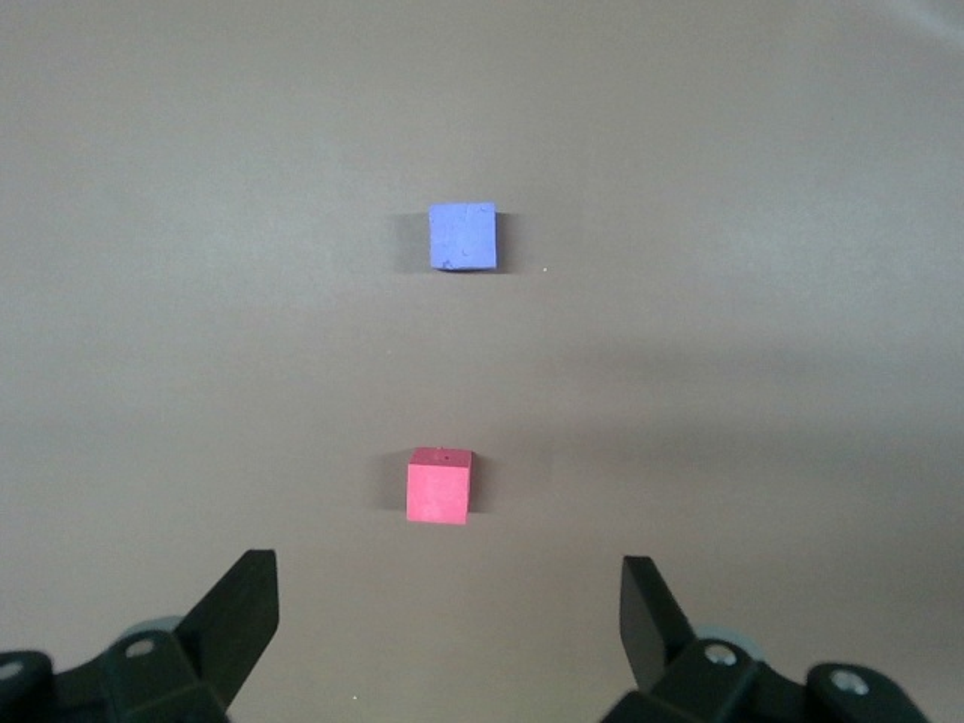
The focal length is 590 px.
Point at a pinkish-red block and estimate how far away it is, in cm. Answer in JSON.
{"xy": [440, 470], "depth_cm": 57.4}
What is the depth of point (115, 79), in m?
0.58
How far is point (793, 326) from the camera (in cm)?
60.7
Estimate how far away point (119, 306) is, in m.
0.61
